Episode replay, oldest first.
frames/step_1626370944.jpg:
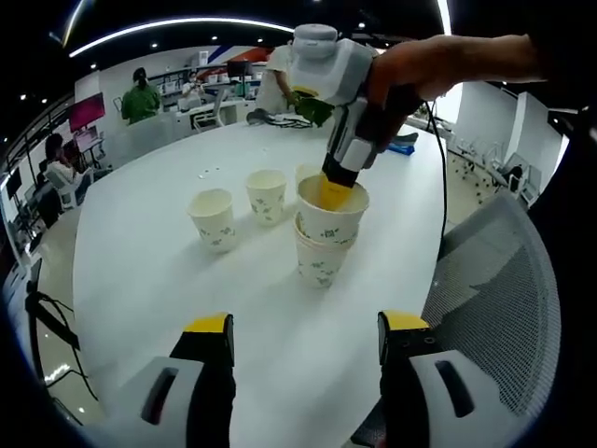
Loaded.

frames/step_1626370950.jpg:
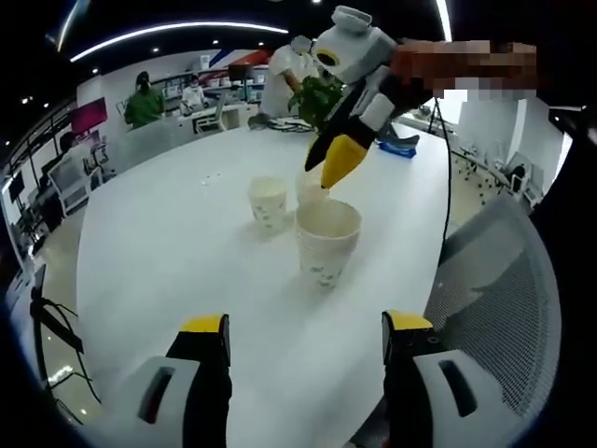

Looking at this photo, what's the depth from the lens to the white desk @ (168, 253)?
The camera sees the white desk @ (168, 253) at a depth of 0.299 m.
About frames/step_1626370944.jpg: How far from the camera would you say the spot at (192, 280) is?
In camera coordinates, the spot at (192, 280) has a depth of 0.250 m.
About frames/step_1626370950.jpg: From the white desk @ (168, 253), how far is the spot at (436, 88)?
Between the white desk @ (168, 253) and the spot at (436, 88), the distance is 0.483 m.
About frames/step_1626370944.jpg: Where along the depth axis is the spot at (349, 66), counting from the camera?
Measured from the camera, the spot at (349, 66) is 0.121 m away.
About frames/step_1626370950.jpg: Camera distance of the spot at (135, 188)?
From where the picture was taken, the spot at (135, 188) is about 0.505 m away.
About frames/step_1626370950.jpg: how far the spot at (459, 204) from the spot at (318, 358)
Measured in 3D, the distance from the spot at (459, 204) to the spot at (318, 358) is 2.601 m.
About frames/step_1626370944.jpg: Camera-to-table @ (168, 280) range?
From where the picture was taken, the table @ (168, 280) is about 0.243 m away.
